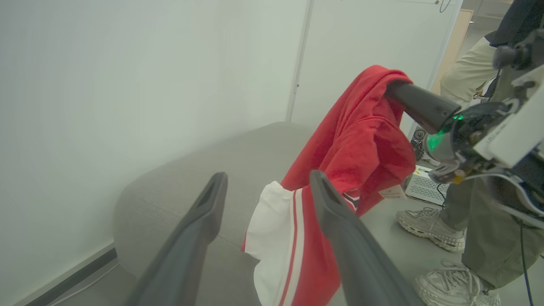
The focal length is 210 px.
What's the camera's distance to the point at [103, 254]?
62.8 centimeters
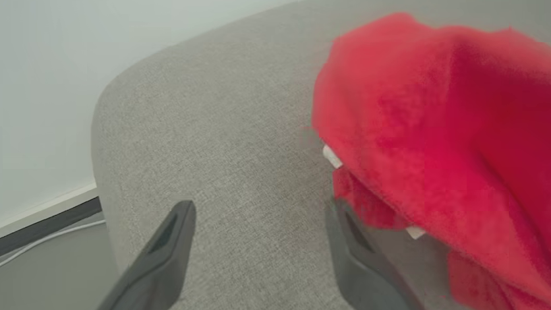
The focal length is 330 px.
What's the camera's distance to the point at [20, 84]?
44.6 centimeters
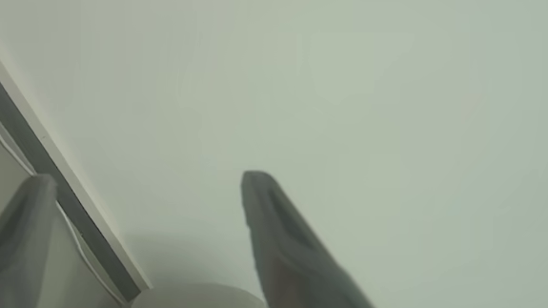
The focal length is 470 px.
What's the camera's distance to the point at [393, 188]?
82.1 centimeters
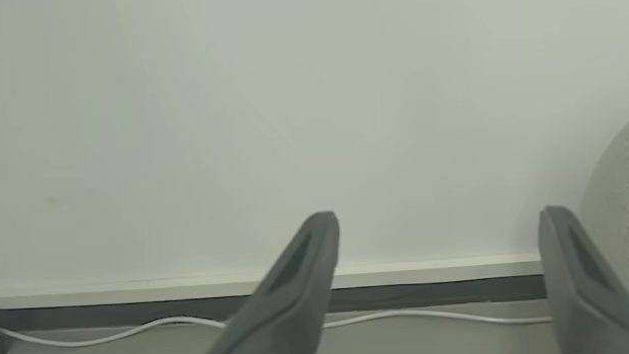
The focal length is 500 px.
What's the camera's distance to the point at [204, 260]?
68.1 centimeters
